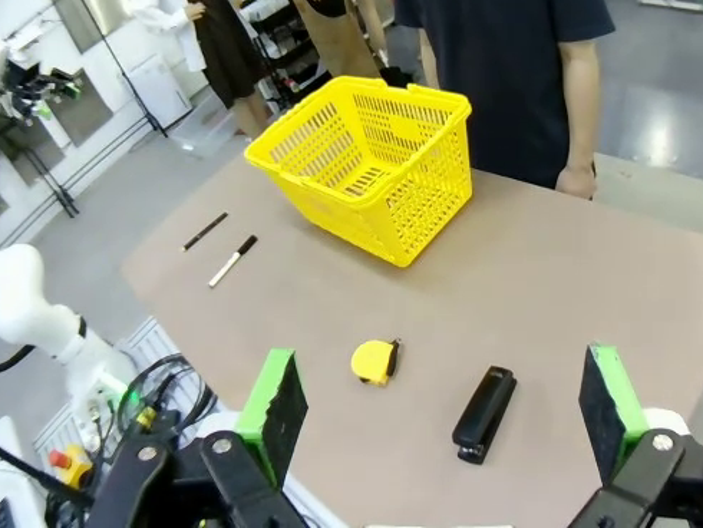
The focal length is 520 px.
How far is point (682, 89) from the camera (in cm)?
229.1
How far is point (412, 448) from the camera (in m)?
0.635
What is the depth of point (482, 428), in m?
0.561
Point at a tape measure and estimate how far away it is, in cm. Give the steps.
Position in the image: (375, 359)
Edges: (375, 340), (375, 385)
Apparent span = 385 - 340 = 45 px
True span: about 6.4 cm
Depth = focal length * true span / apparent span = 520 * 6.4 / 45 = 74.0 cm
